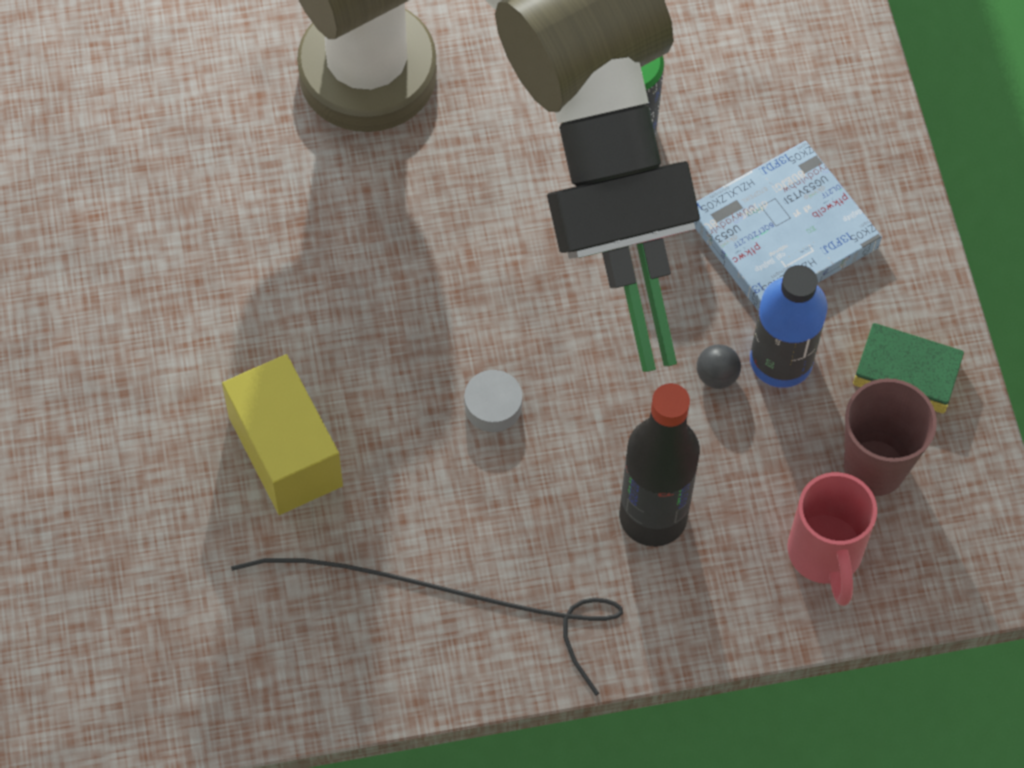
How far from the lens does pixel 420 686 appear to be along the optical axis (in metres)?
2.161

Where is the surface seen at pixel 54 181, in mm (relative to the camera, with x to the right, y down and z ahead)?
(-423, -187, 2372)

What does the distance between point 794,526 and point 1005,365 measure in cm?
98.4

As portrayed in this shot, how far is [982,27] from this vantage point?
329.1 centimetres

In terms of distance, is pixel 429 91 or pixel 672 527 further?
pixel 429 91

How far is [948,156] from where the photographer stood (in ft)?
10.517

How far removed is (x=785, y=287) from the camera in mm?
2162

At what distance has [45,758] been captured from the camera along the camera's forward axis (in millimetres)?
2130

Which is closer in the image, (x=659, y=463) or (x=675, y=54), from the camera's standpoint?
(x=659, y=463)

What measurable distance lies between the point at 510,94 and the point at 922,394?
0.511 metres

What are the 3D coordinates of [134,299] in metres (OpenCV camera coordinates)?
(-0.341, -0.076, 2.319)

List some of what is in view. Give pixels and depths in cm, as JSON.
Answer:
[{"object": "bottle", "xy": [660, 471], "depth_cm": 208.6}]

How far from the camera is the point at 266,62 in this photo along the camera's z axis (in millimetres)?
2431

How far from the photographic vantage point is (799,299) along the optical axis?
2165 millimetres

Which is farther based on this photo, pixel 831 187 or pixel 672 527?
pixel 831 187

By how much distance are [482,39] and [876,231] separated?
16.60 inches

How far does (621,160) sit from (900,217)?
16.79 inches

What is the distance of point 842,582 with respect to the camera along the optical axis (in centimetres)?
213.2
